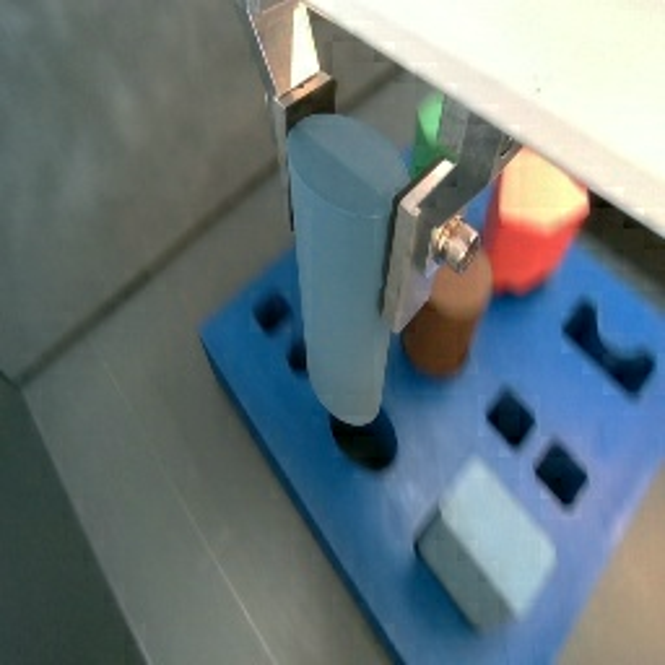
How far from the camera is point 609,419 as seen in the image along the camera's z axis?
0.757 feet

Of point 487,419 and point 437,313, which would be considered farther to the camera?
point 487,419

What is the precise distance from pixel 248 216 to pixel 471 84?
12.53 inches

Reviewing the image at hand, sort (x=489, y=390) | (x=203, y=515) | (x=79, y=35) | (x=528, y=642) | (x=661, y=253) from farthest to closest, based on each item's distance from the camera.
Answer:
(x=661, y=253) → (x=79, y=35) → (x=203, y=515) → (x=489, y=390) → (x=528, y=642)

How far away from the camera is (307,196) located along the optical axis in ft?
0.400

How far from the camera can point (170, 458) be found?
0.280 meters

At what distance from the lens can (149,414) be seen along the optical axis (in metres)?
0.294

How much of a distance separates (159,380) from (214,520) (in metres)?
0.094

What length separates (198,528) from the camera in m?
0.260

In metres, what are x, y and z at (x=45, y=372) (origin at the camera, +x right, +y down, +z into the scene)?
(-0.215, 0.022, 0.310)

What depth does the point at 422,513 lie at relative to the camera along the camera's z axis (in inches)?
8.37

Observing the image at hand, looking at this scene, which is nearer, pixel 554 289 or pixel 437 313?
pixel 437 313

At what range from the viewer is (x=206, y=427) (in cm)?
28.9

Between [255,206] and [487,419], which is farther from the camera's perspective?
[255,206]

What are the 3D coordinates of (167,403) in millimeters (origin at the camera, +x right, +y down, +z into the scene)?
(-115, 38, 297)

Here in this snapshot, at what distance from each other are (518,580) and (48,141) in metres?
0.361

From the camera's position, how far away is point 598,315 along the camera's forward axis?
260mm

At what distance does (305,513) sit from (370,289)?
131 mm

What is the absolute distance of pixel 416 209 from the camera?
109 mm

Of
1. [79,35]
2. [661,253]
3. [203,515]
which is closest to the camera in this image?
[203,515]

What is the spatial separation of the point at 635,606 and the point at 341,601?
0.171 m

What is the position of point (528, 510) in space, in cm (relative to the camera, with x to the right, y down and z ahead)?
(10.7, 6.9, 21.1)

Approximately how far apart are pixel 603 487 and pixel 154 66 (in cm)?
38.5
